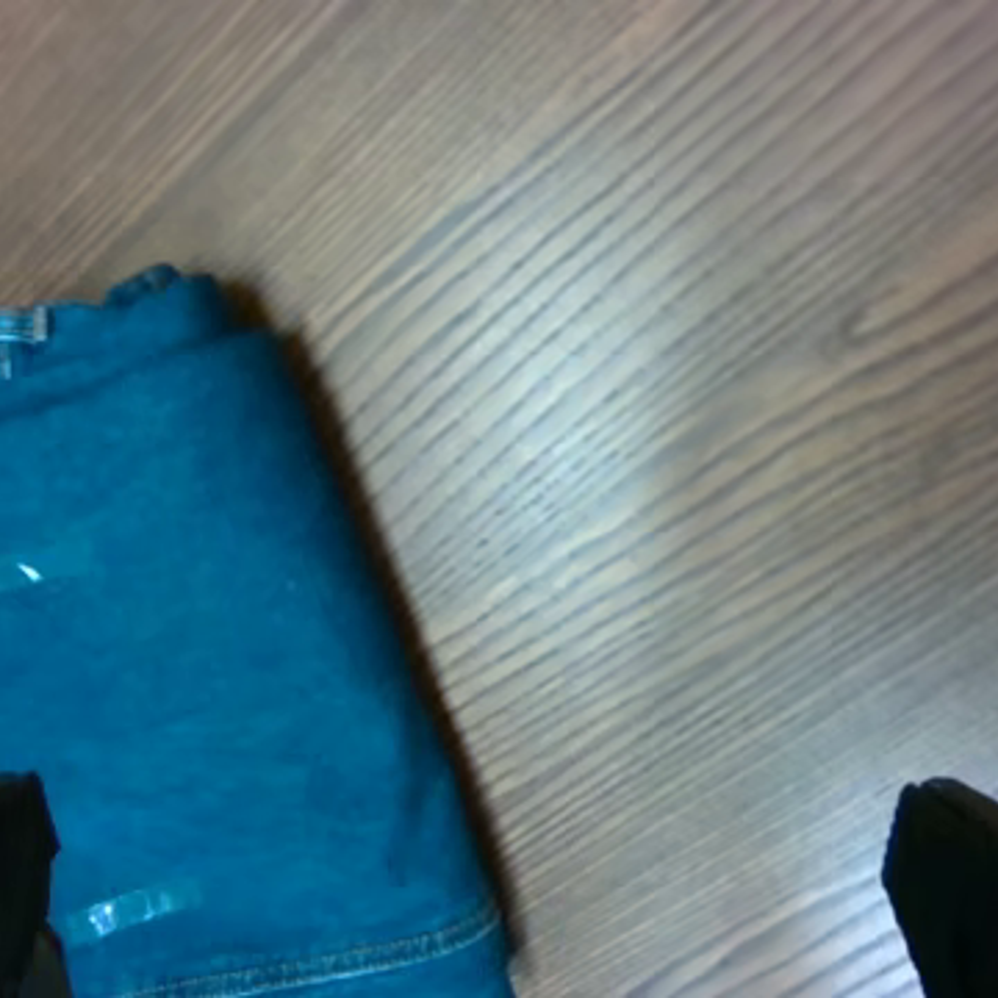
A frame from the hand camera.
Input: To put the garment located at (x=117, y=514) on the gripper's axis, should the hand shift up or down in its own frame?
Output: down
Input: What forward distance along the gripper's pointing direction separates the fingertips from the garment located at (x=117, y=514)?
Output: 21.5 cm
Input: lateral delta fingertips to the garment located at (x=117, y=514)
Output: left 12.6 cm
